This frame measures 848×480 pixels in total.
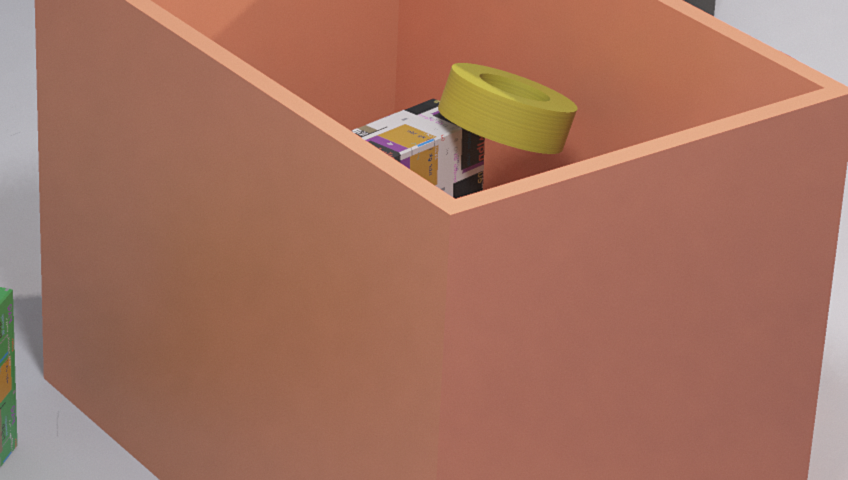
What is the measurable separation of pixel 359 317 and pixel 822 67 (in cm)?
66.2

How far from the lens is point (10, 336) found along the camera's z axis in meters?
1.23

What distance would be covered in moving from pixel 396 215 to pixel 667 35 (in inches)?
8.02

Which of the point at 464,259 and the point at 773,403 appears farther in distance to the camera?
the point at 773,403

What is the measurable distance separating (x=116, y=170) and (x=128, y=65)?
2.14 inches

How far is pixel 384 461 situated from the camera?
3.550 feet

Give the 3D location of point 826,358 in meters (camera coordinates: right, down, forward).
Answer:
(0.195, 0.057, 1.363)

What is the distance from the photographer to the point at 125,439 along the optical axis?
1.26m

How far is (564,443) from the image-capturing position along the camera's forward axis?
3.577 feet

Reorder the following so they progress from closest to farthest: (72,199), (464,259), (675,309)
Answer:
(464,259) → (675,309) → (72,199)

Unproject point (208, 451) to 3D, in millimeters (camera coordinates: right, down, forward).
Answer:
(-92, 90, 1199)

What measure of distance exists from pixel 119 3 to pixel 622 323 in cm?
25.3

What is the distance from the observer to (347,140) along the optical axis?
1051mm

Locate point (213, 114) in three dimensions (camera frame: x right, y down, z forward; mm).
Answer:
(-84, -50, 1122)

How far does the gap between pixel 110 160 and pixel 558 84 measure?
20.3 cm

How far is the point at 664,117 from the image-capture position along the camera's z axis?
3.931ft

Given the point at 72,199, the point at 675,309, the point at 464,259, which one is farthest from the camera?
the point at 72,199

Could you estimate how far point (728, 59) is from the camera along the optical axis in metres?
1.15

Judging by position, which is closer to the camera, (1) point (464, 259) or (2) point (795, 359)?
(1) point (464, 259)

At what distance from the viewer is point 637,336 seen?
1.09 m

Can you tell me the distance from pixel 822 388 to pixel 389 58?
259 millimetres

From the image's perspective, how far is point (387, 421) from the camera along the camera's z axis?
42.23 inches

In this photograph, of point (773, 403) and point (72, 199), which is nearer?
point (773, 403)
